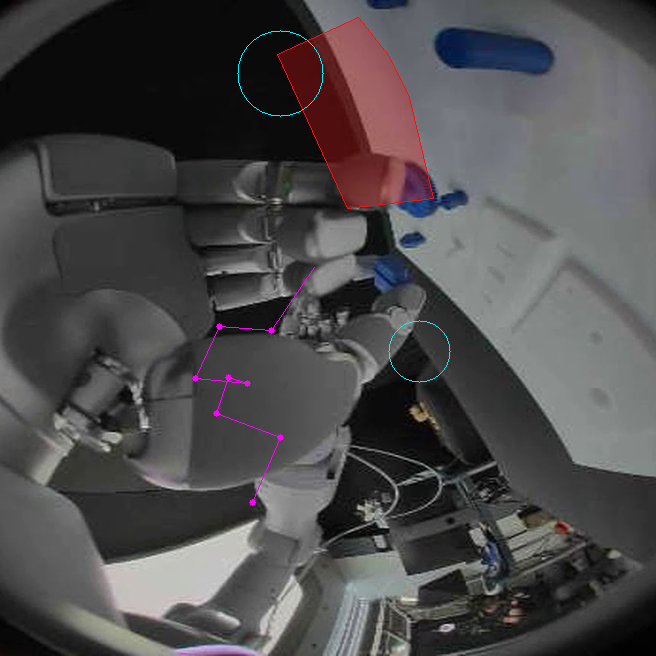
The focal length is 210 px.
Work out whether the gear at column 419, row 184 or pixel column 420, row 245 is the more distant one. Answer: Pixel column 420, row 245 is deeper.
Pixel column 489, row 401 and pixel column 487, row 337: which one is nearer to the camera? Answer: Pixel column 487, row 337 is closer to the camera.
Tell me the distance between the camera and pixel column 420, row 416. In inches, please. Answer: Its depth is about 74.3 inches.
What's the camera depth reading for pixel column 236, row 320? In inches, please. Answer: About 42.6 inches from the camera.
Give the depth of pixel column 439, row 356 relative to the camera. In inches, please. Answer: Close to 20.4 inches.
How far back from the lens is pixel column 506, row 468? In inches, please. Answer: The camera is 14.9 inches from pixel column 506, row 468.
